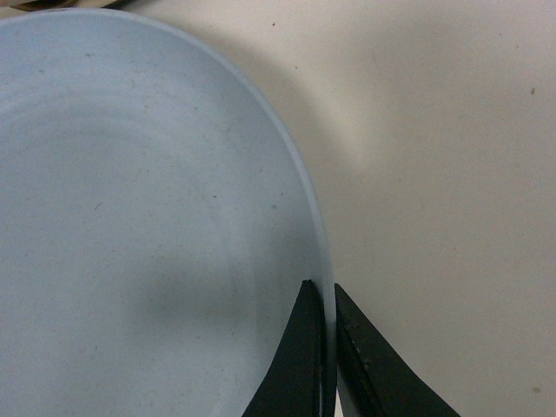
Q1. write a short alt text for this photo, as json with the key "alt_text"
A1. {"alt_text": "close-up of a pale round plate on a light speckled surface, with dark gripper fingers at its rim"}

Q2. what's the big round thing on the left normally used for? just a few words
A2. serving or holding food

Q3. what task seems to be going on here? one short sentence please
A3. the gripper seems to be grabbing or letting go of a plate by its rim.

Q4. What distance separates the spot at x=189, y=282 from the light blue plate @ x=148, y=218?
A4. Approx. 2.8 centimetres.

